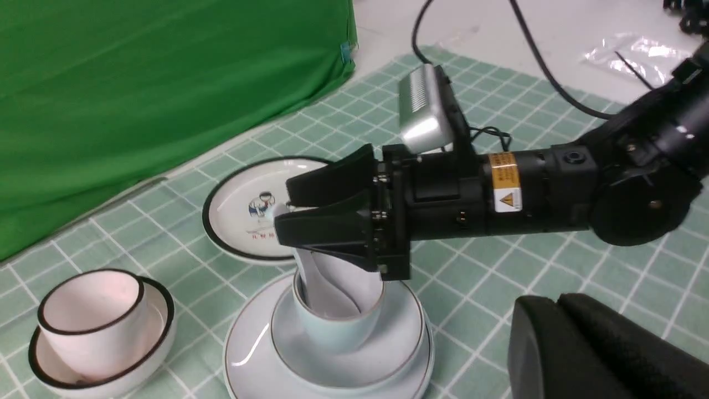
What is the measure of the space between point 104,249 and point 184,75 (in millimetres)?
241

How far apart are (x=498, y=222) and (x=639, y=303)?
23.5 cm

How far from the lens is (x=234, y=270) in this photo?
0.525m

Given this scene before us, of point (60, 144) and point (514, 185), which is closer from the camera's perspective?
point (514, 185)

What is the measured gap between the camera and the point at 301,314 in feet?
1.265

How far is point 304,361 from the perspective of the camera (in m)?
0.422

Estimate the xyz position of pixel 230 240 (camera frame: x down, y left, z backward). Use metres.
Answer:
(0.037, 0.137, -0.543)

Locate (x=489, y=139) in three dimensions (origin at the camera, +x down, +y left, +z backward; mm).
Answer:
(-94, -189, -708)

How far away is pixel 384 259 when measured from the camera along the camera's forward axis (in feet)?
1.108

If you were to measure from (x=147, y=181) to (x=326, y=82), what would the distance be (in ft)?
1.104

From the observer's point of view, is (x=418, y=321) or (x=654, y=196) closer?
(x=654, y=196)

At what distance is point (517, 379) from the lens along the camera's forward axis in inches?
4.33

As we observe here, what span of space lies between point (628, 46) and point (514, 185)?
2.468ft

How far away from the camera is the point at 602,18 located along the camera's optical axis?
40.50 inches

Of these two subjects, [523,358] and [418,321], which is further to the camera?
[418,321]

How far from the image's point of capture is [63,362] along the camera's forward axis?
39.1cm

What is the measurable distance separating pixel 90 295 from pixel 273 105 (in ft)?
1.408

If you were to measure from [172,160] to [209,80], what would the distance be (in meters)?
0.118

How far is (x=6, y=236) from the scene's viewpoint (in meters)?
0.544

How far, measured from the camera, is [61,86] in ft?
1.769

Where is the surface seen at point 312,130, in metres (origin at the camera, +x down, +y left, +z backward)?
(-0.111, 0.065, -0.738)

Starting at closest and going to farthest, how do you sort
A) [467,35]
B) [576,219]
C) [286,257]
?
[576,219] → [286,257] → [467,35]

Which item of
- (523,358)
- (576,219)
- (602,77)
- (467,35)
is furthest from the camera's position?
(467,35)
